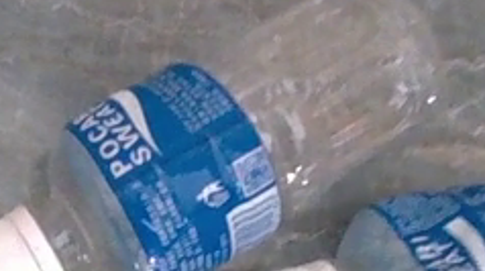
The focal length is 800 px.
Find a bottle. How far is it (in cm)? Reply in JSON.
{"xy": [176, 174], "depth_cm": 22.8}
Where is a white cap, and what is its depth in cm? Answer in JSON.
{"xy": [13, 251], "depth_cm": 23.3}
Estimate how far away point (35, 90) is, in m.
0.288
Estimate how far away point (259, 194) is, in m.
0.237
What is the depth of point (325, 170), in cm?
25.0
